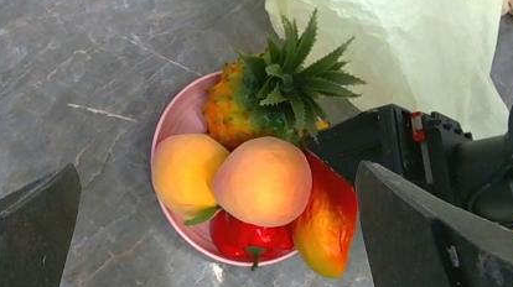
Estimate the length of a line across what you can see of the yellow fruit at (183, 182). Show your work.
True span ≈ 7.3 cm
Opposite edges: (176, 215), (196, 134)
Span in the image = sqrt((196 - 176)^2 + (215 - 134)^2) = 83 px
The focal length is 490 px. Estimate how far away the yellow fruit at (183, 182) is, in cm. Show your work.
Depth = focal length * true span / span in the image = 490 * 7.3 / 83 = 43.1 cm
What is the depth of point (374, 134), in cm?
33.5
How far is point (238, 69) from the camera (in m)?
0.45
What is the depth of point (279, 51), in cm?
39.3
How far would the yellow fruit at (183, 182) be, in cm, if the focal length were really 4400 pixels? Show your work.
Depth = focal length * true span / span in the image = 4400 * 7.3 / 83 = 387.0 cm
